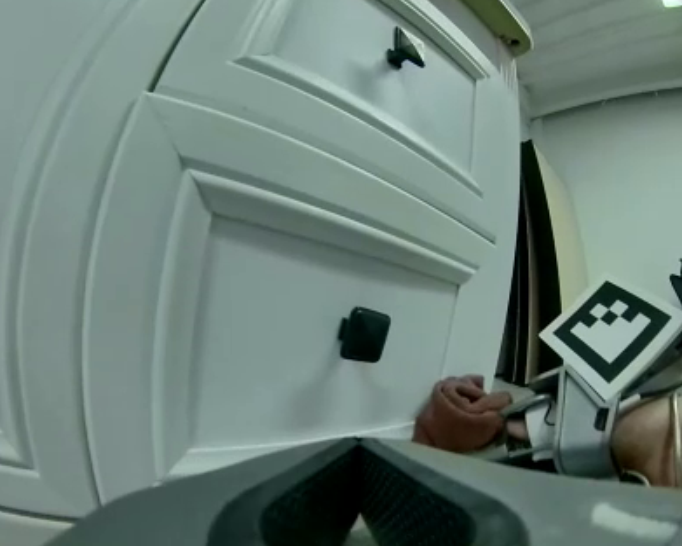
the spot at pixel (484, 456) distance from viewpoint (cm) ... 13.7
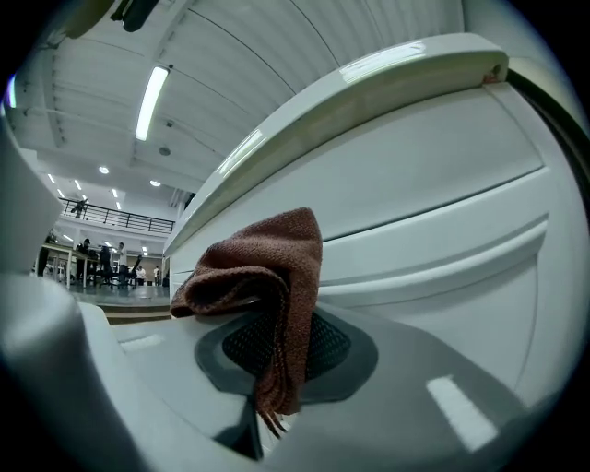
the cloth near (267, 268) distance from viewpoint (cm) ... 8.2
